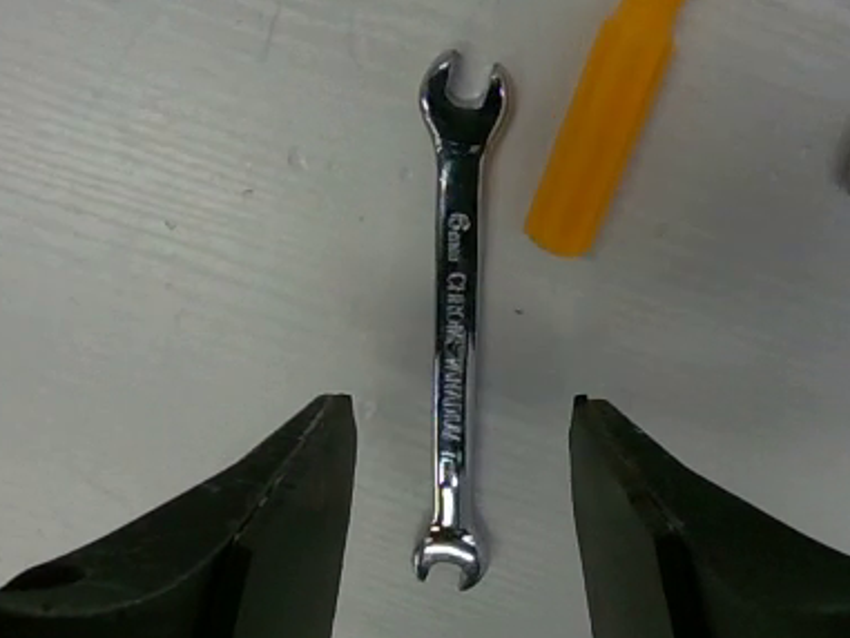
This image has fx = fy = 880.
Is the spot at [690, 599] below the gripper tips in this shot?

yes

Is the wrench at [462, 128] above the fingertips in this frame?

yes

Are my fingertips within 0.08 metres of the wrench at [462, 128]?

yes

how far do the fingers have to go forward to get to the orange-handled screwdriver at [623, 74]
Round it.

about 1 inch

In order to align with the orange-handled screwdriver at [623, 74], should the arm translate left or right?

right

